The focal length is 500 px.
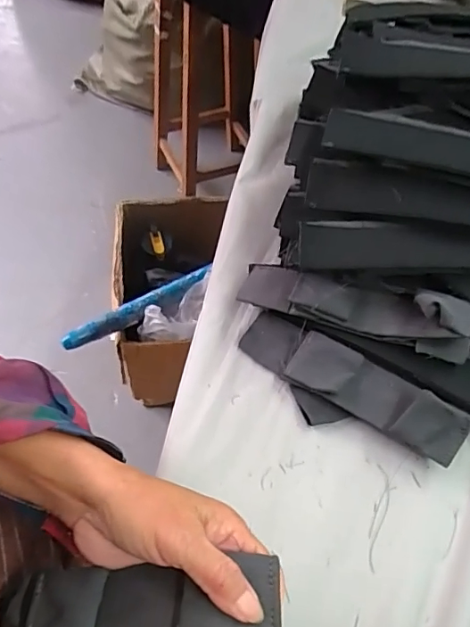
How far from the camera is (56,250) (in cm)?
167.4

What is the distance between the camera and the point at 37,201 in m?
1.724

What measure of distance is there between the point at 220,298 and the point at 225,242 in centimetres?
7.3

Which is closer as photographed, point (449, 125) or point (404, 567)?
point (404, 567)

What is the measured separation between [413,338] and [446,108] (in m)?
0.195

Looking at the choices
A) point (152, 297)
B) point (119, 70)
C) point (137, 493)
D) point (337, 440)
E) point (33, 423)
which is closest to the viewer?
point (137, 493)

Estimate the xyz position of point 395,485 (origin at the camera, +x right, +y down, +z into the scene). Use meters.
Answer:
(0.129, 0.139, 0.381)

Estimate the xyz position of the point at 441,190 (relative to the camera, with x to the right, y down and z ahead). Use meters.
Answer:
(0.161, -0.090, 0.410)

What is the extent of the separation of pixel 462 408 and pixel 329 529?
0.472 ft

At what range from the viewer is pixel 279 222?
48.6 centimetres

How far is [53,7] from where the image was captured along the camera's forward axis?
7.741ft

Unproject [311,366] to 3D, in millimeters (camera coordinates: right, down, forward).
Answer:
(65, 47, 418)

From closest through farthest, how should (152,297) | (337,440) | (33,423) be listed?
(33,423) < (337,440) < (152,297)

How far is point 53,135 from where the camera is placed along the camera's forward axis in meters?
1.788

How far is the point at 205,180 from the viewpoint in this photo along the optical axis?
1585 mm

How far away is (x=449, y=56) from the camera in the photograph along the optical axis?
0.452m

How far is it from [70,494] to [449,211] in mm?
344

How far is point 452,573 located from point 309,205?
0.312 metres

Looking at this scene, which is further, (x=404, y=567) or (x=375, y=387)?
(x=375, y=387)

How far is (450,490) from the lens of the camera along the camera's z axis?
1.242 feet

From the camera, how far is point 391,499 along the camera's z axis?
37.4cm

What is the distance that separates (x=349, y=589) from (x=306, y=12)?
756 mm
